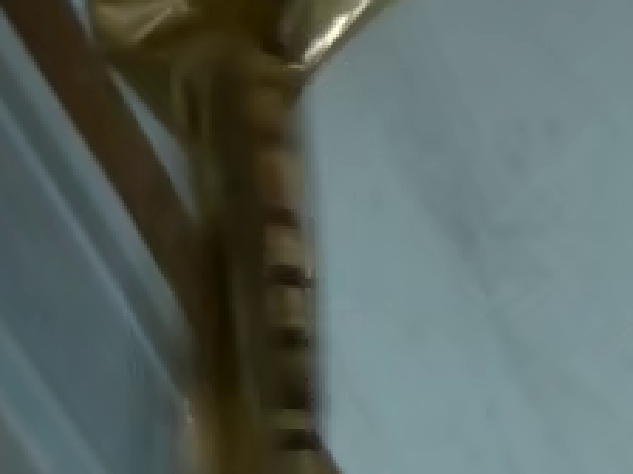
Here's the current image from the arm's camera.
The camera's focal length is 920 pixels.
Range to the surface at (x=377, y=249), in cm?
37.2 cm, roughly.
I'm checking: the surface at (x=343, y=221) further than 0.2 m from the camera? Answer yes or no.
Yes.
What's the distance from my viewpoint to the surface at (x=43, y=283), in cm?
The camera is 33.7 cm from the surface at (x=43, y=283).
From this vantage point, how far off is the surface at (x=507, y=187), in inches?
Roughly 13.0 in.
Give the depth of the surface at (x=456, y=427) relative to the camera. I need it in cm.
Its depth is about 38.5 cm.
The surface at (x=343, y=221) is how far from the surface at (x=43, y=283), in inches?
Straight line: 4.7 in.
